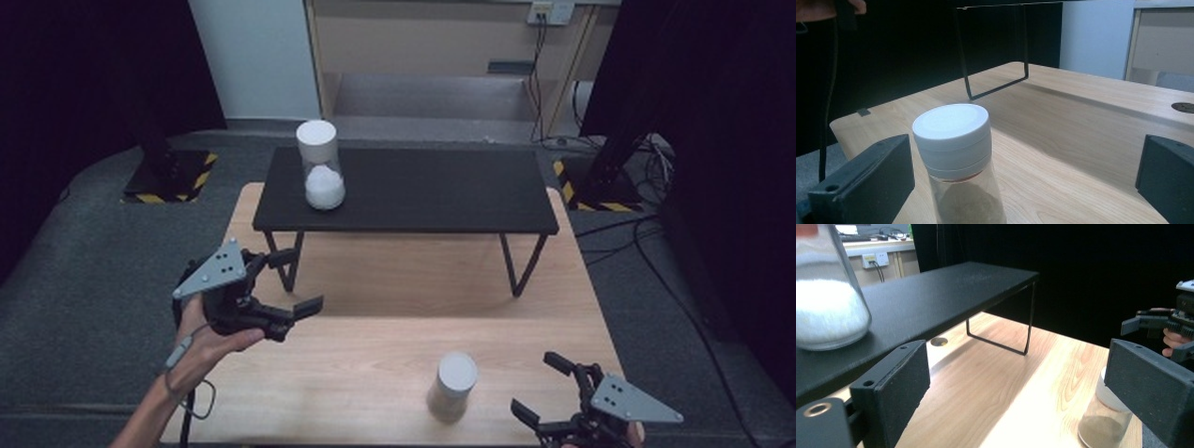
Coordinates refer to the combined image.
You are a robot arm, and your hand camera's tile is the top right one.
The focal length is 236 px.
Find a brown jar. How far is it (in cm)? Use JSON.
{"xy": [961, 175], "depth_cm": 21.0}
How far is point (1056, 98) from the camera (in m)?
0.650
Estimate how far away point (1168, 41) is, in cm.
143.6
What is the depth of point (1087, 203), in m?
0.300
